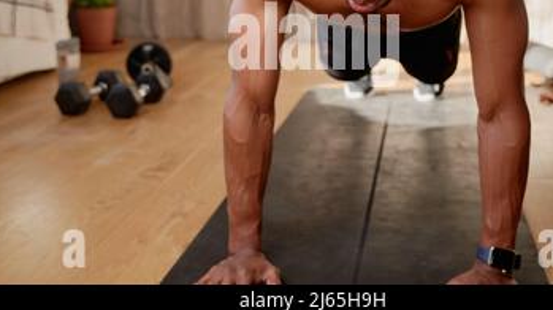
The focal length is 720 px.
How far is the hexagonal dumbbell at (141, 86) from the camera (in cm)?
242.6
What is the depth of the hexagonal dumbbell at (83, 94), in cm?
225.2
